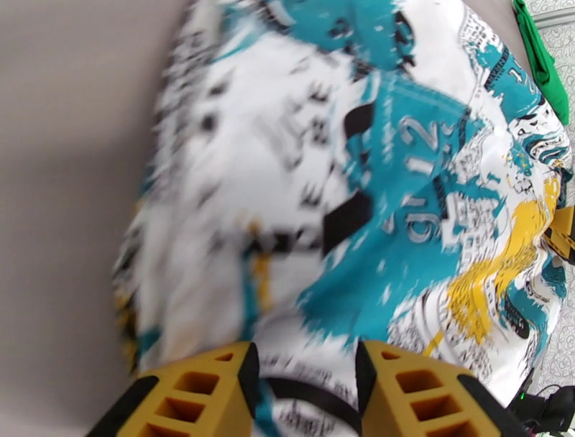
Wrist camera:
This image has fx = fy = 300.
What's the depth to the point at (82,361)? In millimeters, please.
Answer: 66mm
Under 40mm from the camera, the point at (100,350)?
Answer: no
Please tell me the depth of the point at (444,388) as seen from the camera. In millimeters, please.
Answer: 56mm
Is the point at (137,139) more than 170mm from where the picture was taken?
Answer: no
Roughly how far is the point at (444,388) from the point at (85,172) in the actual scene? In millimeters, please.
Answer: 112mm
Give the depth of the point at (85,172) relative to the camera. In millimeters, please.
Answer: 70mm
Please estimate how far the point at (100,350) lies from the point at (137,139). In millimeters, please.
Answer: 66mm
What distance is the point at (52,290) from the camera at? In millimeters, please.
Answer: 63mm
